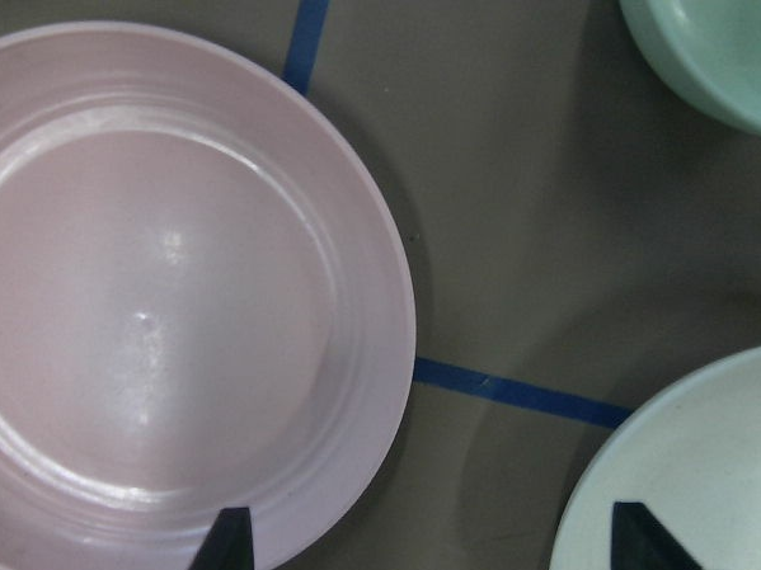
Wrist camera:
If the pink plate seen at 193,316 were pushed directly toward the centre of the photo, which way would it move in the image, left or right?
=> Right
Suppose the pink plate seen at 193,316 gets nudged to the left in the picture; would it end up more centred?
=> No
